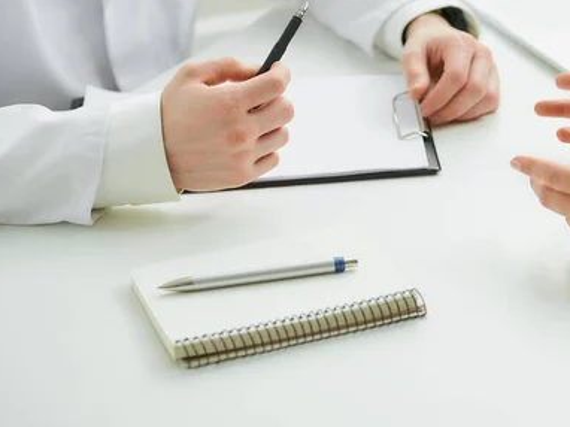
depth order the clipboard at 396,129 vs the spiral notebook at 272,302 - farther = The clipboard.
depth order the silver pen at 258,275 vs the spot at pixel 431,141 - farther = The spot at pixel 431,141.
depth order the spot at pixel 518,84 vs the spot at pixel 152,248 - farther = The spot at pixel 518,84.
the spot at pixel 133,203 distance from lens = 1161 millimeters.
the clipboard at 396,129 ↔ the spot at pixel 518,84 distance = 150 millimeters.
the spiral notebook at 272,302–the silver pen at 258,275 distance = 27 millimeters.
